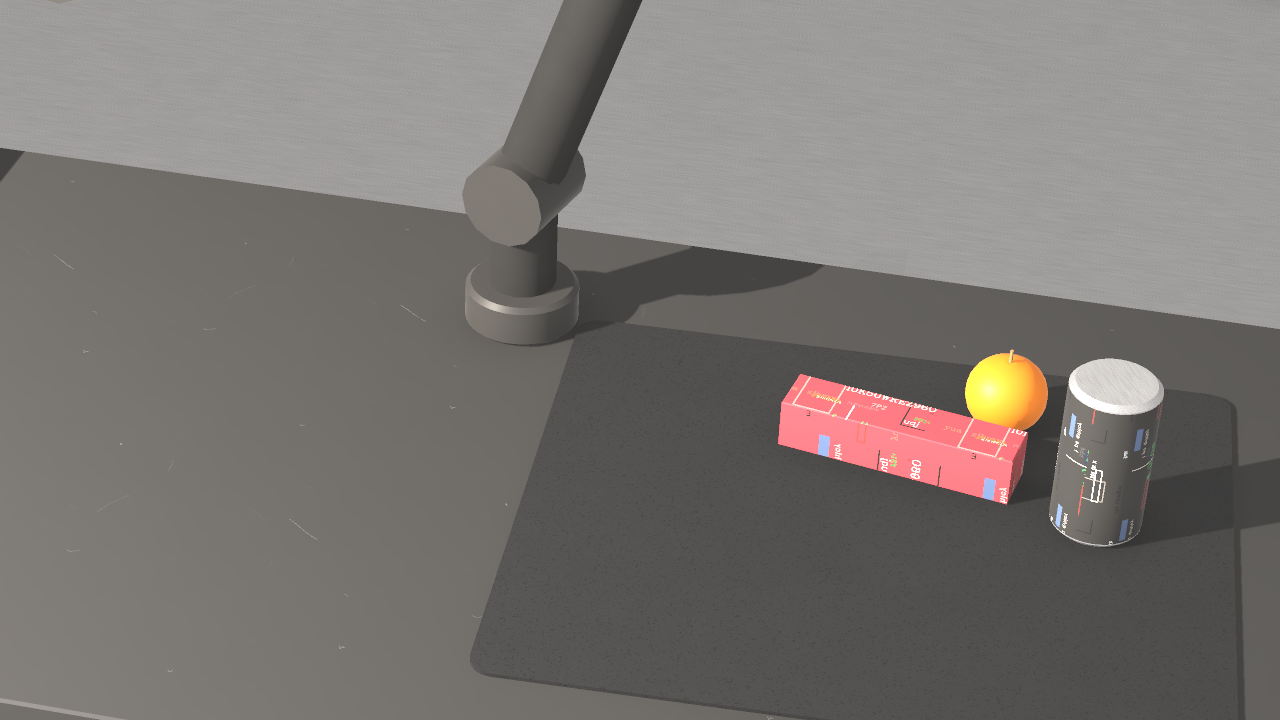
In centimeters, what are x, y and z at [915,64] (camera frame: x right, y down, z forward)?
(42.2, -45.2, 434.6)

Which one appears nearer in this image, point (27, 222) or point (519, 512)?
point (519, 512)

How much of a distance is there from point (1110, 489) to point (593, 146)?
2.19m

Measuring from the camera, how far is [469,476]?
6.755 ft

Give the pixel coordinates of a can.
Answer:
[1106,452]

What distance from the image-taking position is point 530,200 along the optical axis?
6.978 ft

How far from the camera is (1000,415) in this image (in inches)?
82.50

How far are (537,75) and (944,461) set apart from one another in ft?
1.35

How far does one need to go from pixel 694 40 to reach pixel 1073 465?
8.115 feet

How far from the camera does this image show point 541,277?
7.190 feet

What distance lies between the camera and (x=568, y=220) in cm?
392.1

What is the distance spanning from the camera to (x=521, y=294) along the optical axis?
219.5 cm

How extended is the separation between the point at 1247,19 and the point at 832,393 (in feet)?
8.61

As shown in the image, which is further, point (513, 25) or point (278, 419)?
point (513, 25)

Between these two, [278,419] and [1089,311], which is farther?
[1089,311]

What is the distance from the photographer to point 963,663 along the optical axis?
1901 millimetres

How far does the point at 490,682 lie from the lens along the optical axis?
6.134ft

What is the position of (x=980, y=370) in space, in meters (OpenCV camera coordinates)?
(0.253, 0.008, 2.107)
